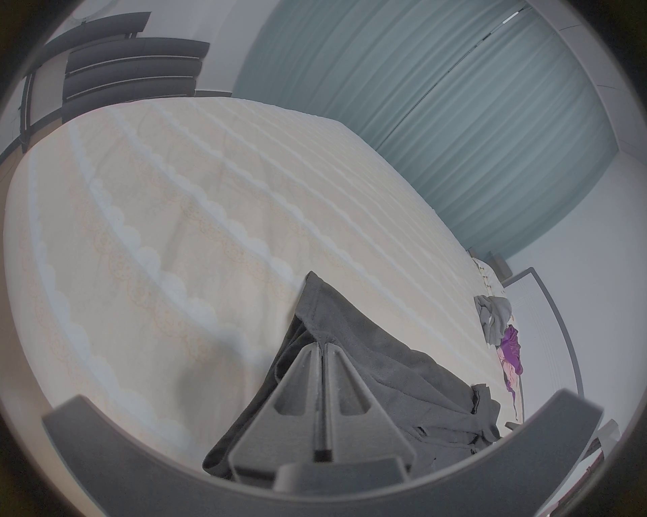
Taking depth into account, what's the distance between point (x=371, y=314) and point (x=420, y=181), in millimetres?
1495 mm.

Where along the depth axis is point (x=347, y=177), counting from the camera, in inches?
15.3 in.

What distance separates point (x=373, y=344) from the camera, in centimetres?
17.0 cm.

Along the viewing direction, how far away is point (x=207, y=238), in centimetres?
13.4 cm.

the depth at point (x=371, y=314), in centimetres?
19.8 cm.

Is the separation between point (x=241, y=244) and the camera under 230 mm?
Yes.

